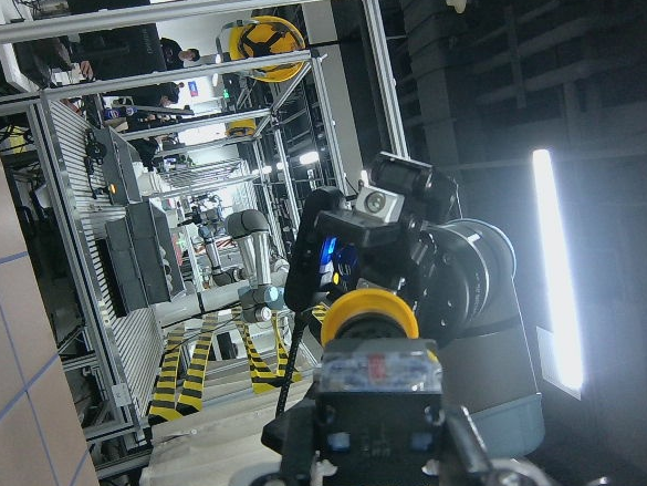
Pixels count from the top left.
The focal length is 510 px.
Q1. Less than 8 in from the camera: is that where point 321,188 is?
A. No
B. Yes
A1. A

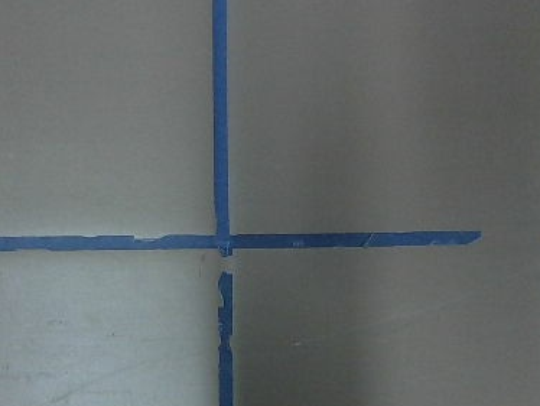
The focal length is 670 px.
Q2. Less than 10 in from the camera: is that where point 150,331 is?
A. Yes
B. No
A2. B

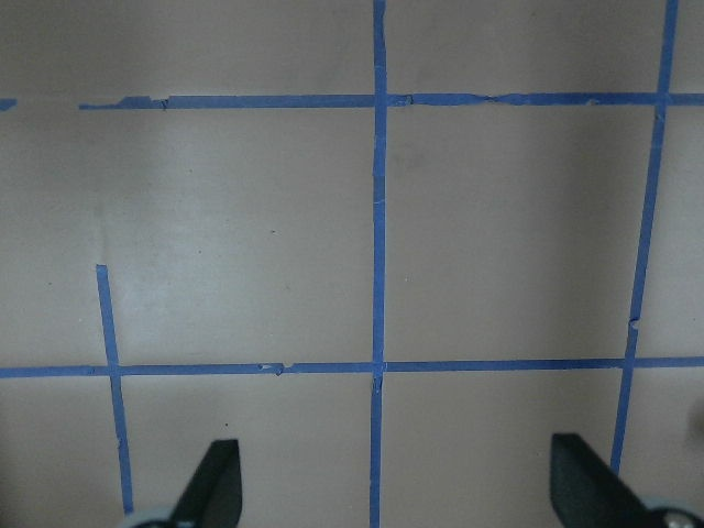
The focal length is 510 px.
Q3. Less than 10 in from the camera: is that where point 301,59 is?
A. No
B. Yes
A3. A

